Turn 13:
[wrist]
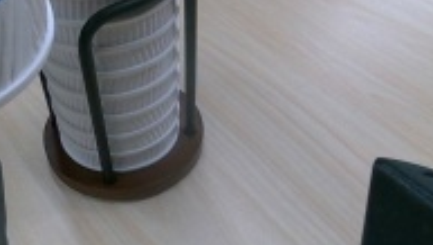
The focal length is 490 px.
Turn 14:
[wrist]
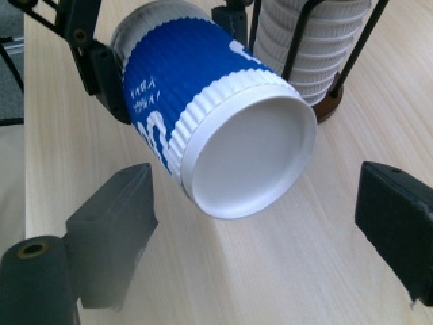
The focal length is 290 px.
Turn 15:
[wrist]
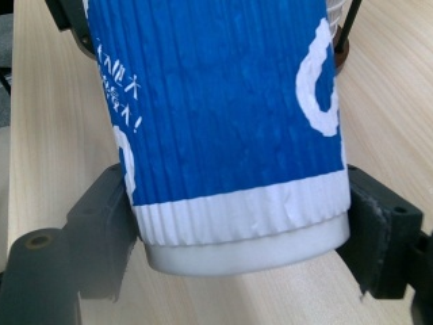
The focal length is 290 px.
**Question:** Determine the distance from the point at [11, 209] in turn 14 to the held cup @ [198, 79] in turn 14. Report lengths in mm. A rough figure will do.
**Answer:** Best guess: 321 mm.

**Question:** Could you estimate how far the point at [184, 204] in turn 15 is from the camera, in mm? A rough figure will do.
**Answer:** Approximately 66 mm.

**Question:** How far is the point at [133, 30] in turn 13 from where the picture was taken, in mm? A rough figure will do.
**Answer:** It's roughly 231 mm from the lens.

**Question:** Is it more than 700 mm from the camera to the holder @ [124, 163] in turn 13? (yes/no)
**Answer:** No.

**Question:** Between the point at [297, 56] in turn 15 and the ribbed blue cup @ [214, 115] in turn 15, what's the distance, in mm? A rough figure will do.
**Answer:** approx 22 mm

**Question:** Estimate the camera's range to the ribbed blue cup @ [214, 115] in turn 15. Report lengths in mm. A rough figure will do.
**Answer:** 63 mm.

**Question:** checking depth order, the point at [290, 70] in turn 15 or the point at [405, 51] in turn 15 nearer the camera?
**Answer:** the point at [290, 70] in turn 15

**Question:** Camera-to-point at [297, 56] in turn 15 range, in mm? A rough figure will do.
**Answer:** Roughly 64 mm from the viewpoint.

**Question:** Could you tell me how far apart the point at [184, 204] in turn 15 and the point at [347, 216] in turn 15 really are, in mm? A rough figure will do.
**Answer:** Estimated: 44 mm.

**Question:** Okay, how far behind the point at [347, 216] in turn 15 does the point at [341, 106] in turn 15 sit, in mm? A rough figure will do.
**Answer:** Around 162 mm deeper.

